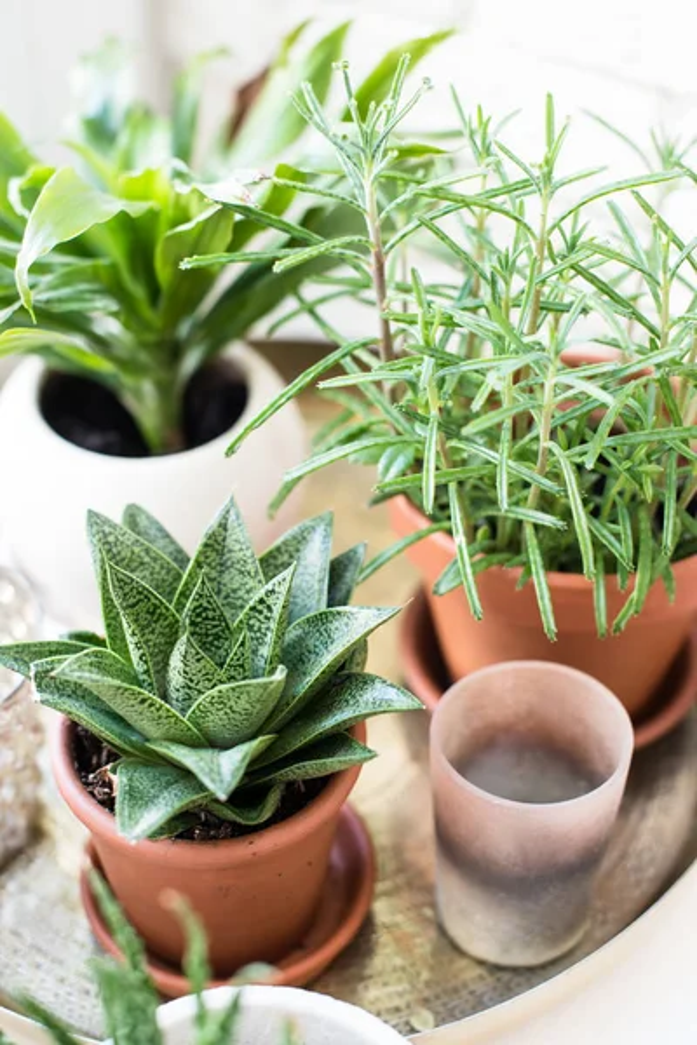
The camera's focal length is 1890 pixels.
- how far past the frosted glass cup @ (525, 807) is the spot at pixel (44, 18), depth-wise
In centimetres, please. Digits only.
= 27.2
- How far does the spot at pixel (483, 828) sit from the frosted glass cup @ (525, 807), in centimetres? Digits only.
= 2.3
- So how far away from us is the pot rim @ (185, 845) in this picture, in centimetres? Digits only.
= 58.9
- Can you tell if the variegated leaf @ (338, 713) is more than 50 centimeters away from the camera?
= yes
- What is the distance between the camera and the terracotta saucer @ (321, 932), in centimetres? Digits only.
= 66.8
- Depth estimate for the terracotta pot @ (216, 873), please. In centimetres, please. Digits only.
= 59.9
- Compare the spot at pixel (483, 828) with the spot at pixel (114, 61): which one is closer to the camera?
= spot at pixel (483, 828)
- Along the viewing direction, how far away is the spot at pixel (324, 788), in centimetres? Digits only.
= 61.0
